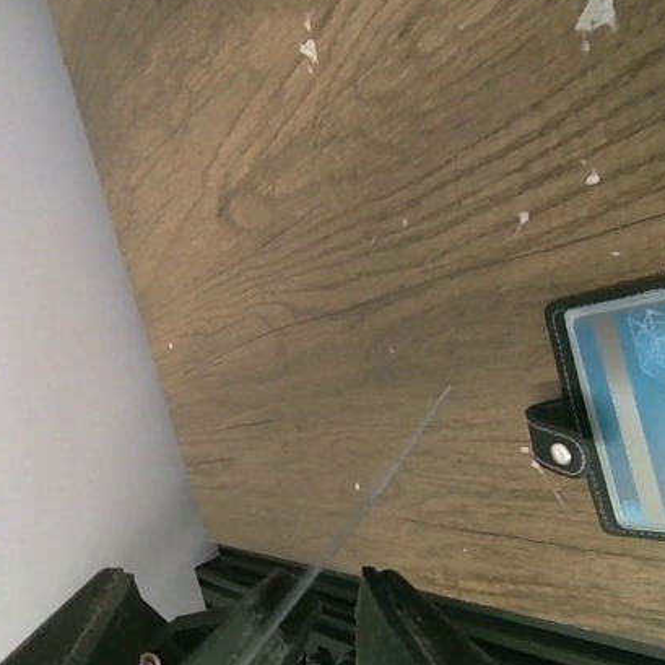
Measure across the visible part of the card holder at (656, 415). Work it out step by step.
Actual size ≈ 10.4 cm
Edge pixels: (643, 282), (643, 537)
Size in the image = 537 − 282 = 255 px
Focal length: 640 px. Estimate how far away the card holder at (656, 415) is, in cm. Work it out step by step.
Distance = focal length × actual size / size in the image = 640 × 10.4 / 255 = 26.1 cm
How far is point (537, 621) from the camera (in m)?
0.328
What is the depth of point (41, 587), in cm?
64.3
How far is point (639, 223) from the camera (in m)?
0.234
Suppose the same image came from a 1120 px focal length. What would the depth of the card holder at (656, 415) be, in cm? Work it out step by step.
Distance = focal length × actual size / size in the image = 1120 × 10.4 / 255 = 45.7 cm
